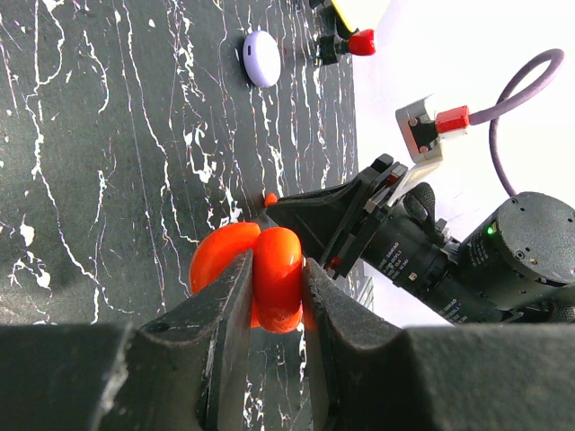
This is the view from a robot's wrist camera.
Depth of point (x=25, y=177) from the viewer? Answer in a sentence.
It's roughly 15.1 cm from the lens.
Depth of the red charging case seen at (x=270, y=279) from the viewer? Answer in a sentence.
It's roughly 13.5 cm from the lens.
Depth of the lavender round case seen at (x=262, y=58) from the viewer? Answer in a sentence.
It's roughly 31.2 cm from the lens.
